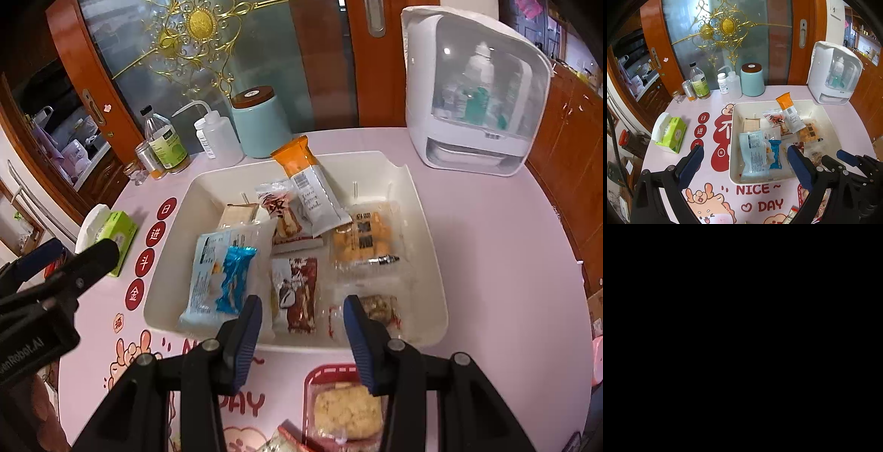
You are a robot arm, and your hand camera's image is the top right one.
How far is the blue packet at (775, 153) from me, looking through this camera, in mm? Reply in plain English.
In this image, the depth of the blue packet at (775, 153) is roughly 233 millimetres.
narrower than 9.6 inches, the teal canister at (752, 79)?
Yes
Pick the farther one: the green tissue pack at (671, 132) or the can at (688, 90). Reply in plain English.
Ranking the green tissue pack at (671, 132) and the can at (688, 90) by depth, the farther comes out as the can.
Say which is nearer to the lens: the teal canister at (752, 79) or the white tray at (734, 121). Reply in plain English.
Checking the teal canister at (752, 79) against the white tray at (734, 121), the one with less depth is the white tray.
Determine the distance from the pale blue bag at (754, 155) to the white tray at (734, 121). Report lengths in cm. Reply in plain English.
The white tray at (734, 121) lies at a distance from the pale blue bag at (754, 155) of about 11.4 centimetres.
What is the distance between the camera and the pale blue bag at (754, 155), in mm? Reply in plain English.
Looking through the camera, the pale blue bag at (754, 155) is about 259 millimetres away.
